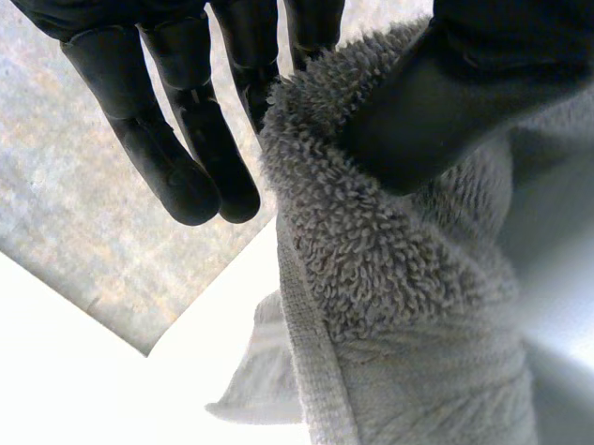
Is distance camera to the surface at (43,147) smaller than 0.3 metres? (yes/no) no
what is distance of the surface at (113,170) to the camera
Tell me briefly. Around 0.645 metres.
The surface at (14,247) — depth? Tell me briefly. Depth: 0.622 metres.
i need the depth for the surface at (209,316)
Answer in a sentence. It's about 0.602 metres away.
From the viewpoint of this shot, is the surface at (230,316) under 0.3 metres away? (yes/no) no
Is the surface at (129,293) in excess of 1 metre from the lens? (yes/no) no
